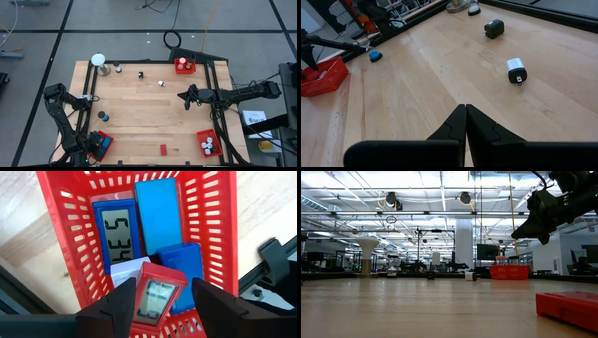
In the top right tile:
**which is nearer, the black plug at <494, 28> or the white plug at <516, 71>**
Of the black plug at <494, 28> and the white plug at <516, 71>, the shallower in depth is the white plug.

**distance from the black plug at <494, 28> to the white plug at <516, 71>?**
The vector from the black plug at <494, 28> to the white plug at <516, 71> has a length of 16.3 cm.

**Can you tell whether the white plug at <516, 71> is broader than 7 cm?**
No.

